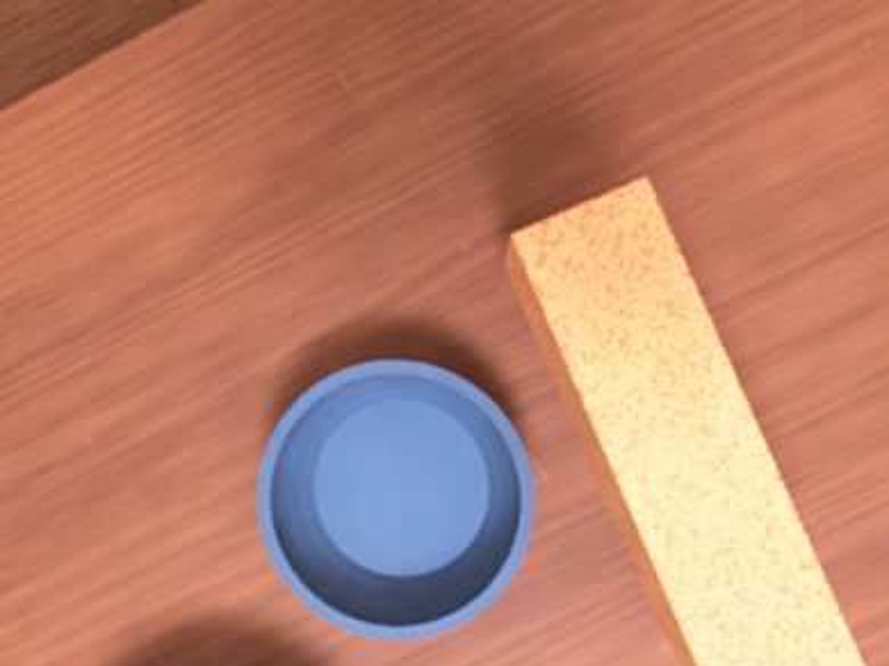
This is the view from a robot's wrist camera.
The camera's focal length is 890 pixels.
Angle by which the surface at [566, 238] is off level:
0°
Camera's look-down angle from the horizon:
87°
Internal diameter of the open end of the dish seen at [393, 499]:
8.5 centimeters
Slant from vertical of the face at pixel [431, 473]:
90°
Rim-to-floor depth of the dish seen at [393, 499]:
2.5 centimeters
